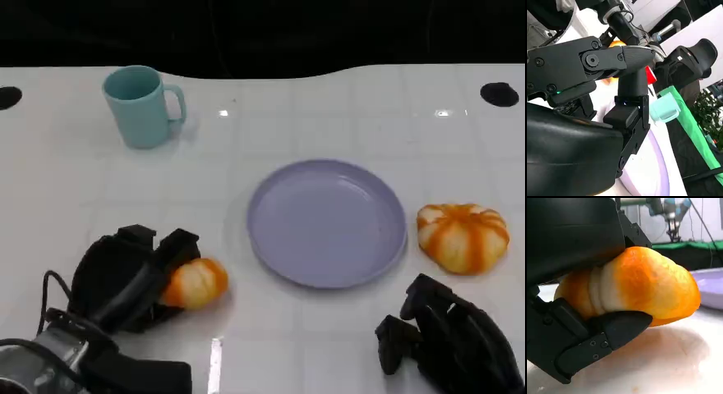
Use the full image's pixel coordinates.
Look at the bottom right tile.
Query: Depth reading at the surface at (707,386) in mm?
Result: 99
Query: Which is nearer to us in this shot, the surface at (604,352) or the surface at (693,255)?
Result: surface at (604,352)
Query: Need to know if the surface at (619,353) is further from the camera than the surface at (570,230).
Result: yes
Query: Work out how far the surface at (566,364) is from the camera's viewpoint. Use mm.
Result: 85
